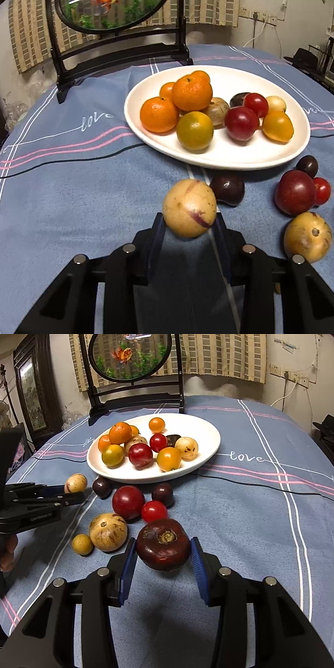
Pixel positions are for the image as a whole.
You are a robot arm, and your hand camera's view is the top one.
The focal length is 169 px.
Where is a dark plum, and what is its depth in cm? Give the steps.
Location: (227, 188)
Opposite edges: (223, 203), (231, 174)
Span in the image = √((231 − 223)² + (203 − 174)²) = 30 px
Physical span ≈ 2.5 cm
Depth = focal length × physical span ÷ span in the image = 169 × 2.5 ÷ 30 = 14.1 cm
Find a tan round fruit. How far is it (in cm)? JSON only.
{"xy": [308, 237], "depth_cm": 9.8}
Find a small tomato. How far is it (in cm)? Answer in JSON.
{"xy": [321, 190], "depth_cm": 12.7}
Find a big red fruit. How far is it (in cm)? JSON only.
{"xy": [295, 191], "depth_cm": 11.9}
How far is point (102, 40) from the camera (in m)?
0.282
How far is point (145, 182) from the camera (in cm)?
16.1
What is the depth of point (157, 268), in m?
0.114
